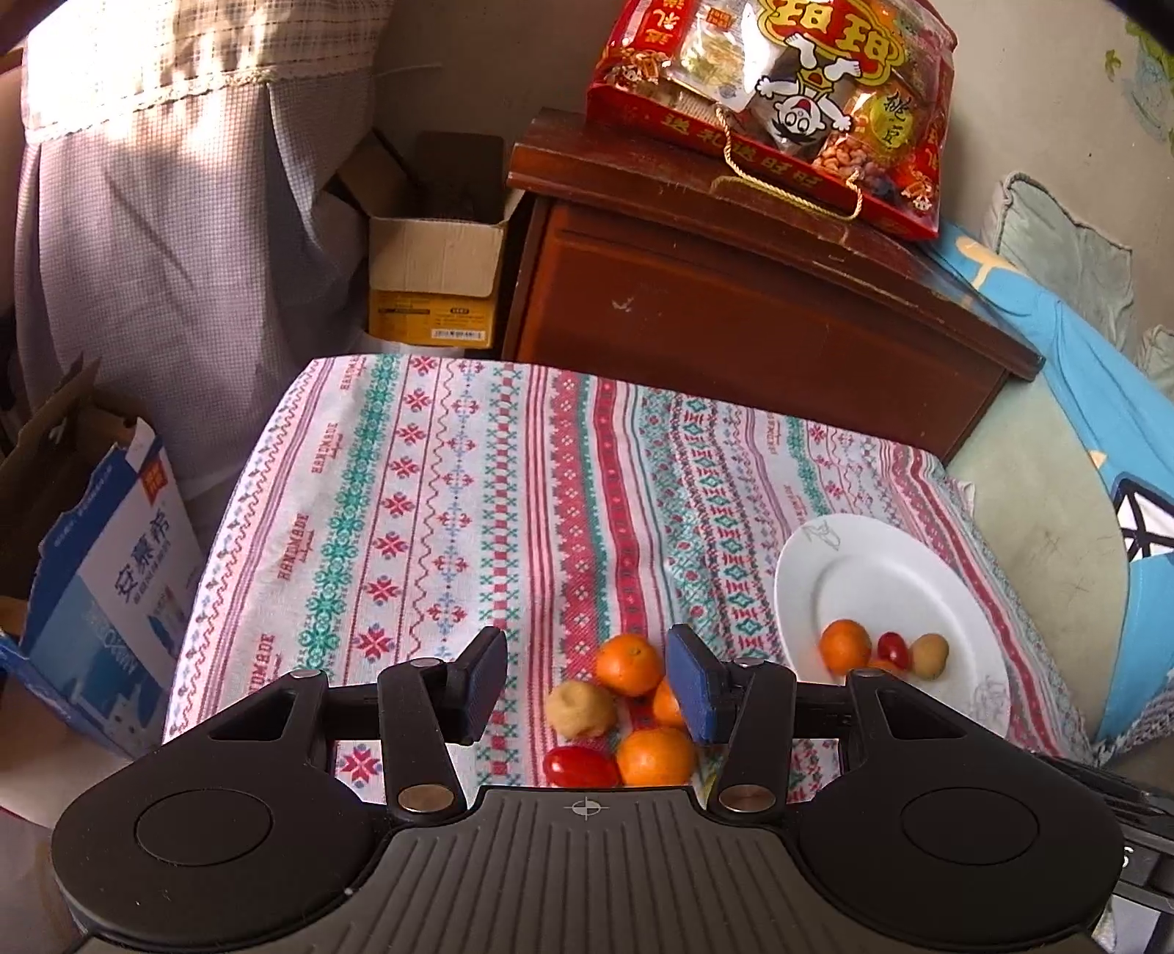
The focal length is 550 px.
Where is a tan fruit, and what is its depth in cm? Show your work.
Location: (579, 708)
Endpoints: (544, 714), (615, 703)
Size in the image = sqrt((615 - 544)^2 + (714 - 703)^2) = 72 px
Actual size ≈ 2.9 cm
Depth = focal length * actual size / size in the image = 550 * 2.9 / 72 = 22.2 cm
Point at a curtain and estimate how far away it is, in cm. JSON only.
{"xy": [169, 219], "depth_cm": 28.9}
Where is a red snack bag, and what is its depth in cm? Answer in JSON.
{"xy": [777, 102], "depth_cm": 39.3}
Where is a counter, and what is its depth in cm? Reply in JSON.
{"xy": [439, 514], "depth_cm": 28.8}
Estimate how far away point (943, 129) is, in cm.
39.8
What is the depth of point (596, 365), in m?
0.396
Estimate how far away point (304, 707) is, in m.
0.078
